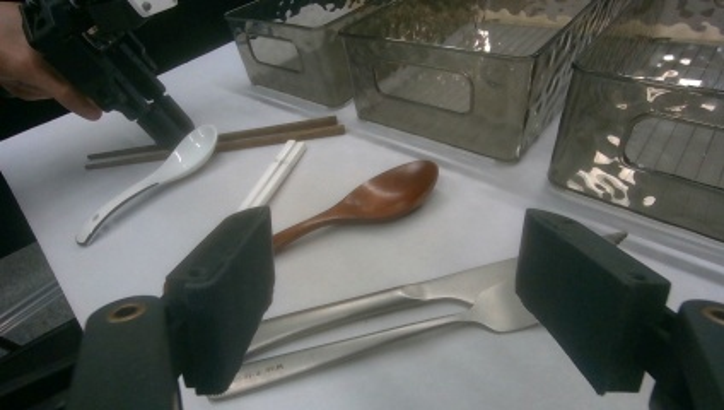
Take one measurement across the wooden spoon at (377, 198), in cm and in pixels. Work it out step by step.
Physical size: about 10.0 cm
Edges: (284, 229), (436, 179)
Size in pixels = sqrt((436 - 284)^2 + (229 - 179)^2) = 160 px
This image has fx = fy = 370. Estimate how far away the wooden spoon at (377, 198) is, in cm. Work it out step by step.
Depth = focal length * physical size / size in pixels = 370 * 10.0 / 160 = 23.1 cm
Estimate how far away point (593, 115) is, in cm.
18.9
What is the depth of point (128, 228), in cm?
27.5
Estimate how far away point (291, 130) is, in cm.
33.6
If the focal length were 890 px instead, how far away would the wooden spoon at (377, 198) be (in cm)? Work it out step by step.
Depth = focal length * physical size / size in pixels = 890 * 10.0 / 160 = 55.6 cm
